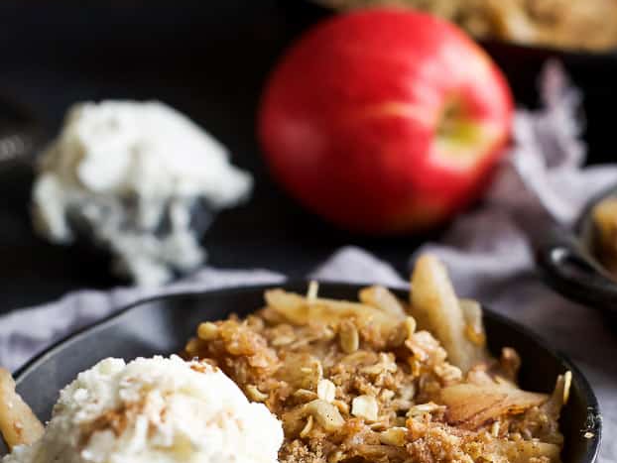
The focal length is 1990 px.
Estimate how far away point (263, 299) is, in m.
0.570
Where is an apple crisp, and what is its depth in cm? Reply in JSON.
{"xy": [395, 412], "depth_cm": 51.9}
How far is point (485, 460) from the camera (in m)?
0.498
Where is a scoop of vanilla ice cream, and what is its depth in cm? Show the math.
Location: (133, 185)
Opposite edges: (39, 169), (244, 199)
Apparent size = √((244 − 39)² + (199 − 169)²) = 207 px
Physical size ≈ 6.9 cm
Distance = focal length × physical size ÷ apparent size = 1990 × 6.9 ÷ 207 = 66.3 cm
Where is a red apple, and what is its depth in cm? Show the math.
Location: (386, 121)
Opposite edges: (258, 125), (511, 115)
Apparent size = √((511 − 258)² + (125 − 115)²) = 253 px
Physical size ≈ 8.8 cm
Distance = focal length × physical size ÷ apparent size = 1990 × 8.8 ÷ 253 = 69.2 cm
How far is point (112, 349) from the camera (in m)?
0.552
